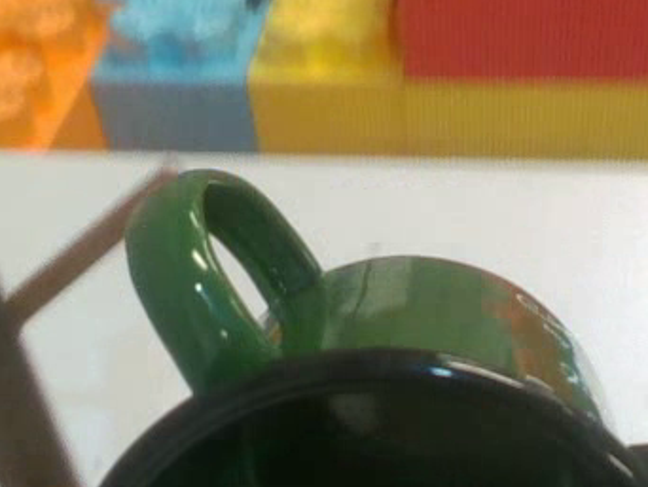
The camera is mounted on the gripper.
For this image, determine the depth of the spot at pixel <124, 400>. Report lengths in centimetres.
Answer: 66.7 centimetres
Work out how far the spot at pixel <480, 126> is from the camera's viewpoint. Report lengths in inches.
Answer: 44.2 inches
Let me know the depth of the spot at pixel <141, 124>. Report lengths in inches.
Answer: 45.2 inches
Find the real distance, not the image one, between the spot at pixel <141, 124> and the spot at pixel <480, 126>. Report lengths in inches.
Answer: 13.0 inches
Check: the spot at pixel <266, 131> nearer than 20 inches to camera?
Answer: no
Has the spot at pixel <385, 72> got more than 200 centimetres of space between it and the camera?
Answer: no
